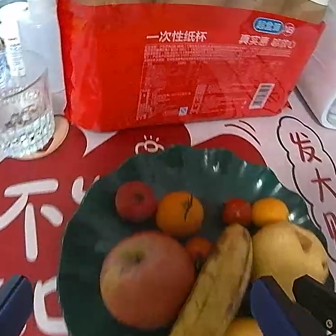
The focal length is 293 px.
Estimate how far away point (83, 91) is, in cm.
25.9
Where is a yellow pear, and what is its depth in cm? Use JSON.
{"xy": [288, 253], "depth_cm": 19.3}
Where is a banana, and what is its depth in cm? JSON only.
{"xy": [207, 315], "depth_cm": 16.5}
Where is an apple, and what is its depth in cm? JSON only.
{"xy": [148, 280], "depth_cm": 17.9}
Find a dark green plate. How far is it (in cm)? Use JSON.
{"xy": [188, 163], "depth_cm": 27.3}
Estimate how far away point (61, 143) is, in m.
0.302
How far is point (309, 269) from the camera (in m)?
0.188
